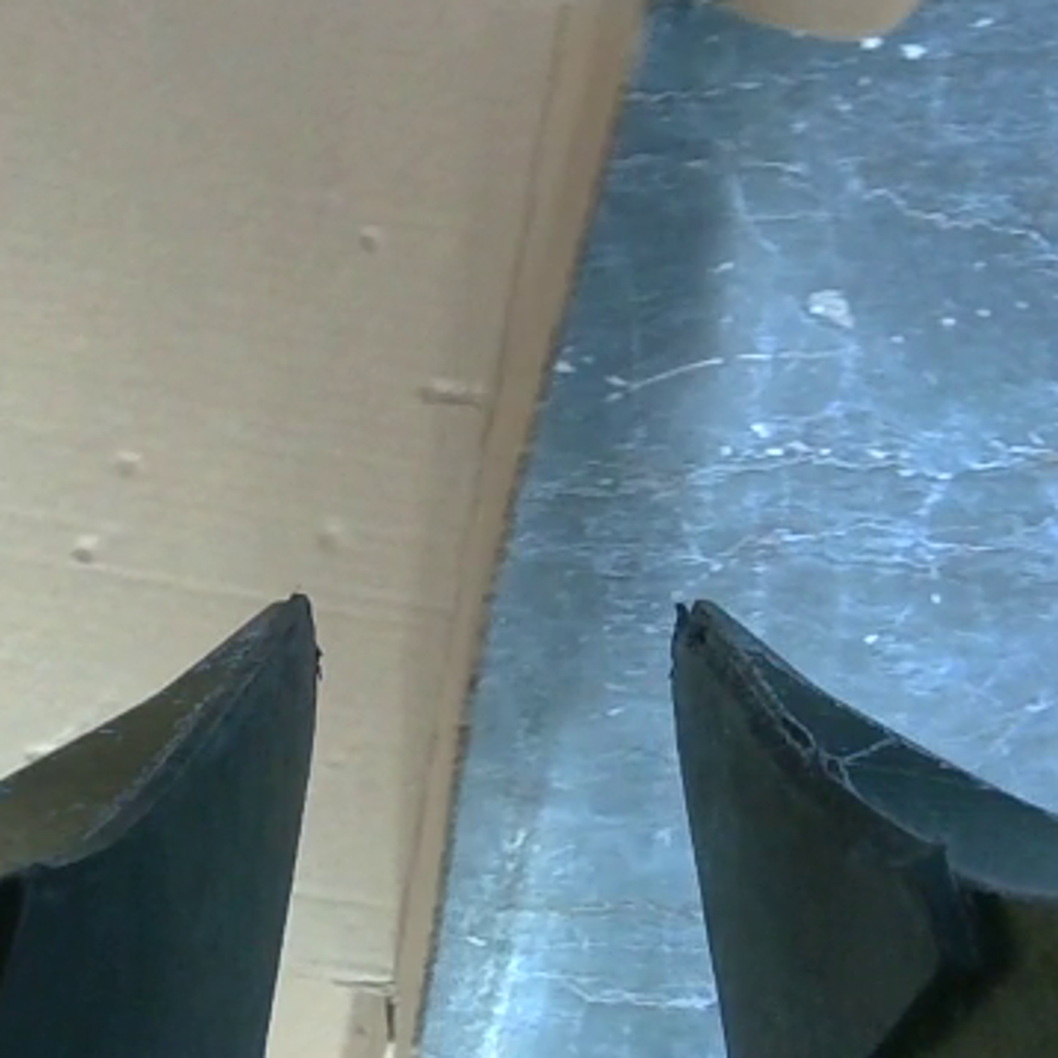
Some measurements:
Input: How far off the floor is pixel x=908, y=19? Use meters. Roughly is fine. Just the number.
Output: 0.00
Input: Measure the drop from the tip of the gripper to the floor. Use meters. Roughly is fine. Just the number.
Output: 0.08
